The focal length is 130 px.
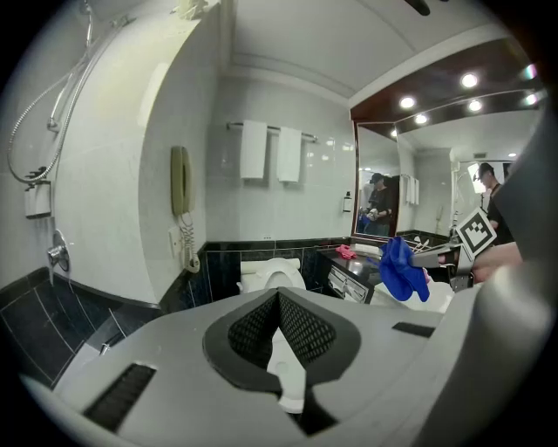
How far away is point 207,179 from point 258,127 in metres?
0.437

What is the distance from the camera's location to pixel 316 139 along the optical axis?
2.718 ft

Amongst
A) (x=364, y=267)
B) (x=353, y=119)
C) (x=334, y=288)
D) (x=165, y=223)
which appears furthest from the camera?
(x=353, y=119)

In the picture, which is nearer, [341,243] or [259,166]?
[259,166]

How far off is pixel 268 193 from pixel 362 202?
0.819 m

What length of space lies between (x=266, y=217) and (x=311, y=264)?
540 millimetres

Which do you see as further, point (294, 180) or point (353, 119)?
point (353, 119)

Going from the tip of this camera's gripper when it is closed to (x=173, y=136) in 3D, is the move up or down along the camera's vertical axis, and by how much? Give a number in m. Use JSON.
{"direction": "up", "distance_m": 0.315}

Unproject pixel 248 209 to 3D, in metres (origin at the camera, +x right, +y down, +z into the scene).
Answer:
(-0.183, -0.082, 0.822)

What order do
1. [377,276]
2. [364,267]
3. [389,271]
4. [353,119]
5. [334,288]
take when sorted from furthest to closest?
1. [353,119]
2. [334,288]
3. [364,267]
4. [377,276]
5. [389,271]

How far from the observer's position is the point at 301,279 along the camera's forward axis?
729 millimetres

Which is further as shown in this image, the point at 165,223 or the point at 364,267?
the point at 364,267

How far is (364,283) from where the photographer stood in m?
0.577

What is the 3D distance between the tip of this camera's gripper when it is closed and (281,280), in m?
0.682

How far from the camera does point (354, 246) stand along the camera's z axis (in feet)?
3.198

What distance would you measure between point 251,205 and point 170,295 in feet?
2.094

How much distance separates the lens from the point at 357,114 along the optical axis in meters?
0.865

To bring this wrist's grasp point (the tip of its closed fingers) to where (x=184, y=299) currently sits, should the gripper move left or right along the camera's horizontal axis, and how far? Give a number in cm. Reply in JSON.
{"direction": "left", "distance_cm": 35.5}

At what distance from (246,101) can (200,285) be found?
1187mm

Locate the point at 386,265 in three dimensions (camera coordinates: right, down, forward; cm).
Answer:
(25.9, 10.4, 24.9)

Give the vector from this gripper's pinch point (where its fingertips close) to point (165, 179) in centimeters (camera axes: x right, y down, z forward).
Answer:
(-32.5, -17.5, 18.8)

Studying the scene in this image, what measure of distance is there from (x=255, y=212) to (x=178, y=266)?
1.793 ft

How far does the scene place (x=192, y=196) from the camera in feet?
1.267

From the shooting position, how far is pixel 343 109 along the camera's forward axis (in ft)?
2.943

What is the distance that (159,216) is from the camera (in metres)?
0.280

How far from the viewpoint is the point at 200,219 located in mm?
663

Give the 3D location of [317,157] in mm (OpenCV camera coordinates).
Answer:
(304, -479, 896)
